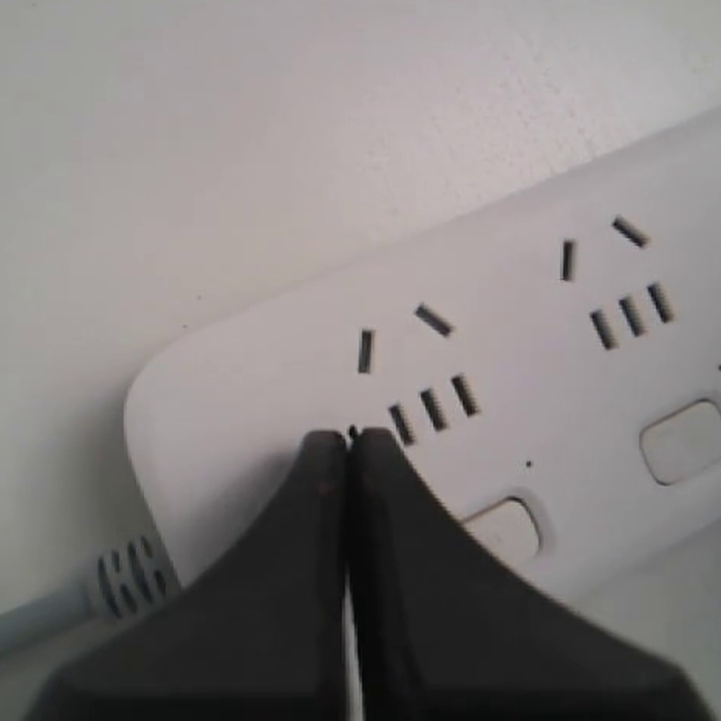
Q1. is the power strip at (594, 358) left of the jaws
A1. no

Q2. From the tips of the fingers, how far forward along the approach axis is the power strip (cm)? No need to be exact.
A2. 3 centimetres forward.

